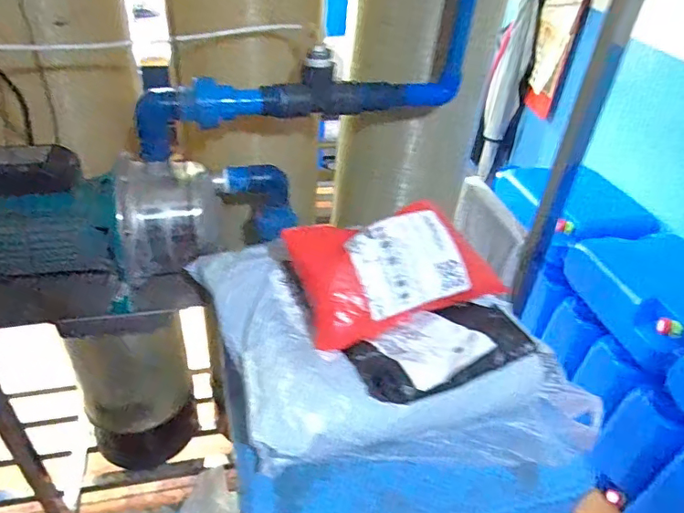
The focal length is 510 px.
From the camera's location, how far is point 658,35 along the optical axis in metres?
1.67

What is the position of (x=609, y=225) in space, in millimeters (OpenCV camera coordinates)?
(863, -102, 1703)

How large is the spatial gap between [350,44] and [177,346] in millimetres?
790

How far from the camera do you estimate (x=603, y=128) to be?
1911 mm

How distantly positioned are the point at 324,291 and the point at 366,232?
0.248 feet

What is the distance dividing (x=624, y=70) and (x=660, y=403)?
1.12 meters

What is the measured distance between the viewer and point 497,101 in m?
2.75

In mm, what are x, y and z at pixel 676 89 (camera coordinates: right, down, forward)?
(1063, -531, 1688)

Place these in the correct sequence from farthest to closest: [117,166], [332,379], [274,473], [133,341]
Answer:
[133,341] > [117,166] > [274,473] > [332,379]

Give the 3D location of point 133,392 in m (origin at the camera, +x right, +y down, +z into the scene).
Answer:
(-0.478, 0.313, 1.151)

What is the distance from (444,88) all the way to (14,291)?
726 millimetres

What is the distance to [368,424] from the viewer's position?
0.47m

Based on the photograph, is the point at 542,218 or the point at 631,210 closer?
the point at 542,218

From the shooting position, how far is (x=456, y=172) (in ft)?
3.39

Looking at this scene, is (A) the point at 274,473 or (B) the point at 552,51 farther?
(B) the point at 552,51

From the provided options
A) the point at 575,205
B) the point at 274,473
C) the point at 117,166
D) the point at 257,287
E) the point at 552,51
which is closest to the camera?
the point at 274,473

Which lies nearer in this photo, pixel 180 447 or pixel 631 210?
pixel 180 447

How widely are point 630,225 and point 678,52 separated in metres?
0.55

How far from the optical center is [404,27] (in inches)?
32.48

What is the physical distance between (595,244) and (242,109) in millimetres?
1350

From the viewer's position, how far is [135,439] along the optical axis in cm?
128.1

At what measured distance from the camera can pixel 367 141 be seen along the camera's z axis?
0.89m

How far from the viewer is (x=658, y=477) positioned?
1.42 metres
